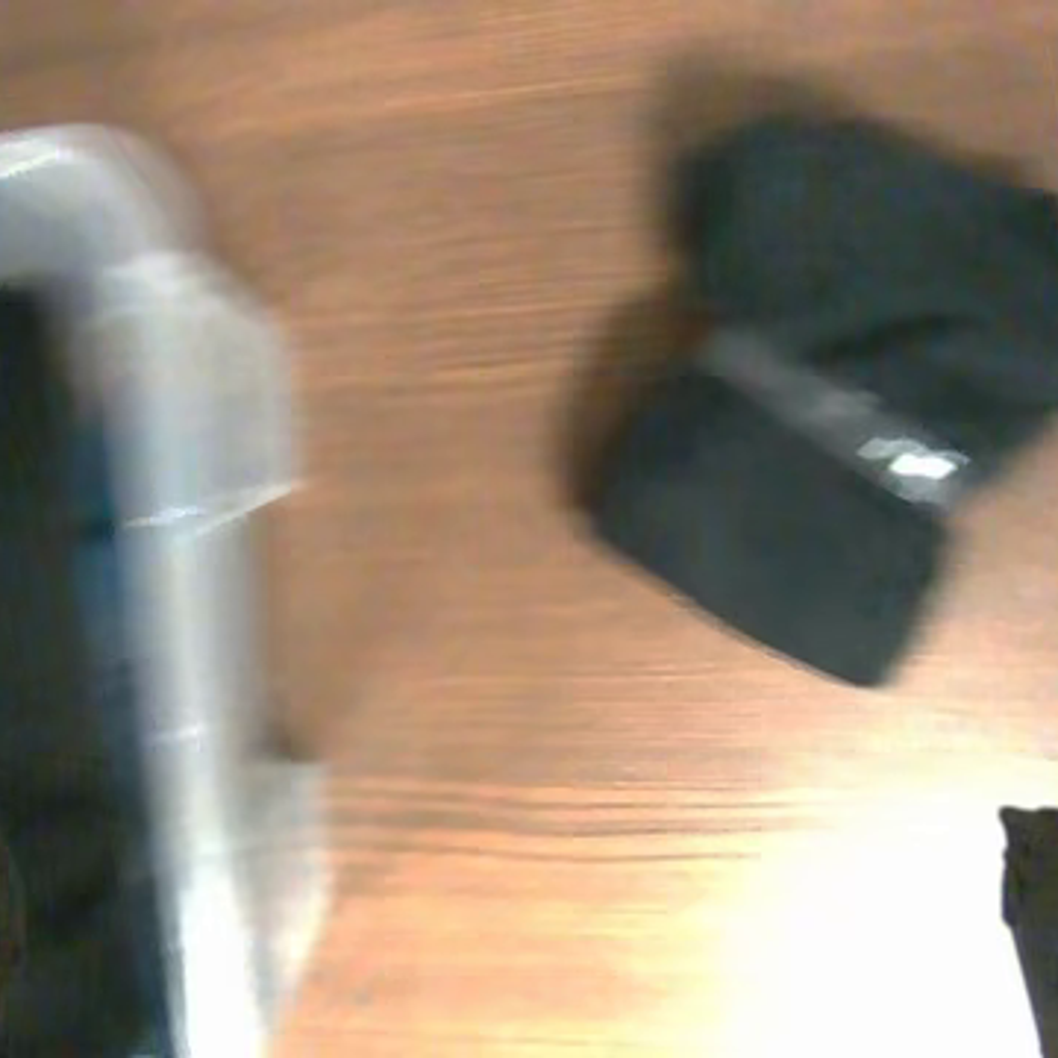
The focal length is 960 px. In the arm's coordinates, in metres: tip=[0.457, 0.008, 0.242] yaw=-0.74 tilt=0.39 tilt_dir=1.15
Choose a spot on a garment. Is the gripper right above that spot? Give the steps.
Garment: pixel (912, 327)
Going straight down, the gripper lands at: (565, 584)
Offset right in the image ≈ 0.101 m
Offset up in the image ≈ 0.082 m
Image right, in the arm's axes = (cos(yaw), sin(yaw)) = (cos(-0.74), sin(-0.74)) = (0.738, -0.674)
Image up, in the arm's axes = (-sin(yaw), cos(yaw)) = (0.674, 0.738)
Move = offset right × image right + offset up × image up = 0.101 × (0.738, -0.674) + 0.082 × (0.674, 0.738) = (0.130, -0.008) m
Goal = tip + move = (0.457, 0.008) + (0.130, -0.008) = (0.587, 0.000) m
Distance to move = √(0.130² + (-0.008)²) = 0.130 m
Lined up (within 0.02 m)? 0.130 ≥ 0.02, so no
